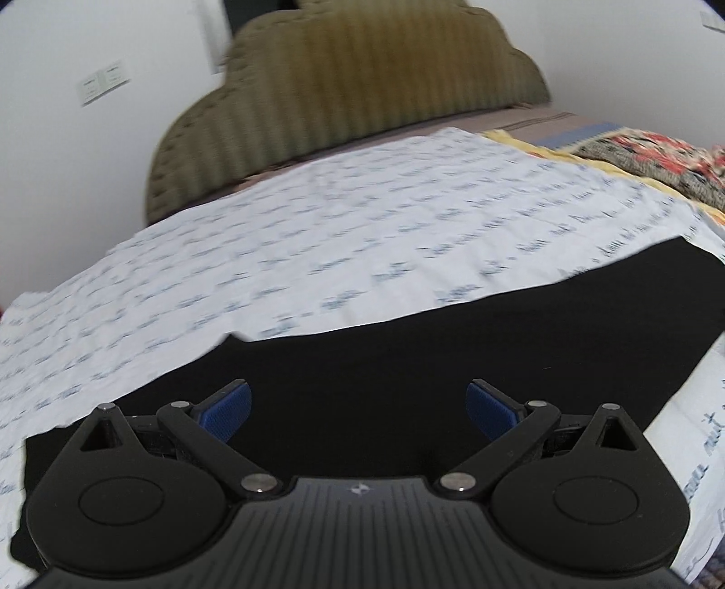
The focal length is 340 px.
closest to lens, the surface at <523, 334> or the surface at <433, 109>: The surface at <523, 334>.
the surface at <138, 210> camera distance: 0.892 meters.
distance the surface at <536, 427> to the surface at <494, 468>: 0.024 meters.
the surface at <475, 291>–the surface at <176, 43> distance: 1.148 meters.
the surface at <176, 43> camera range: 0.719 meters.
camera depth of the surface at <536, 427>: 0.079 meters.
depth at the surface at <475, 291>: 0.298 meters.
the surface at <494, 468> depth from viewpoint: 0.064 meters.
